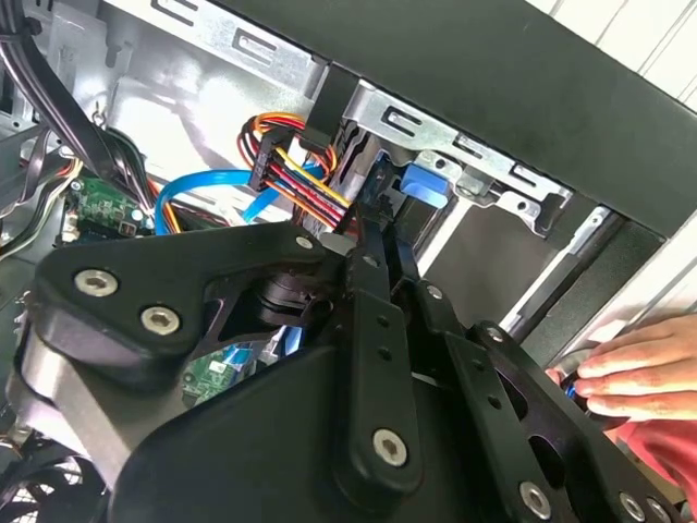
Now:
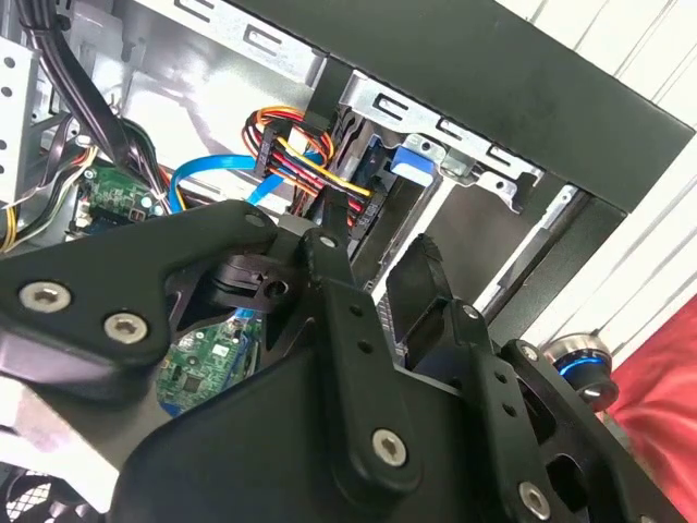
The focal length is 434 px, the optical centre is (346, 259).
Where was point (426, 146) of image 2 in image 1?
[440, 164]
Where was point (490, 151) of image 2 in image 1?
[513, 171]
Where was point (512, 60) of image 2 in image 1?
[542, 68]
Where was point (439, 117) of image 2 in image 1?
[456, 132]
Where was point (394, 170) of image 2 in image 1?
[404, 189]
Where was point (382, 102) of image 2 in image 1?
[392, 117]
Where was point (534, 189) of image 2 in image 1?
[560, 210]
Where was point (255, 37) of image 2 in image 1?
[246, 43]
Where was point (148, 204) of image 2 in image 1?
[139, 216]
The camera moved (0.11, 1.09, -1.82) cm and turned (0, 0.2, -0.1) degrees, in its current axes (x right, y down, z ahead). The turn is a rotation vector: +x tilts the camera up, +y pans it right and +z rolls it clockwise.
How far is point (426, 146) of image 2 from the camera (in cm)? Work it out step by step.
In image 1: (440, 164)
Lens distortion: small
Corrected for the turn = (440, 164) rotated by (0, -0.2, 0.1) degrees = (439, 164)
Disparity in y = 164 - 146 = 18 px
Pixels from centre = 164 - 259 = -95 px
Depth = (focal length * move down - pixels from centre * move ahead) / disparity = (434 * 1.09 - (-95) * (-1.82)) / 18 = (473.06 - 172.9) / 18 = 300.16 / 18 = 16.7 cm
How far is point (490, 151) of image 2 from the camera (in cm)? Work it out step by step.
In image 1: (513, 171)
Lens distortion: small
Corrected for the turn = (513, 171) rotated by (0, -0.2, 0.1) degrees = (511, 171)
Disparity in x = 511 - 490 = 21 px
Pixels from centre = 511 - 346 = 165 px
Depth = (focal length * move right - pixels from centre * move ahead) / disparity = (434 * 0.11 - 165 * (-1.82)) / 21 = (47.74 - (-300.3)) / 21 = 348.04 / 21 = 16.6 cm
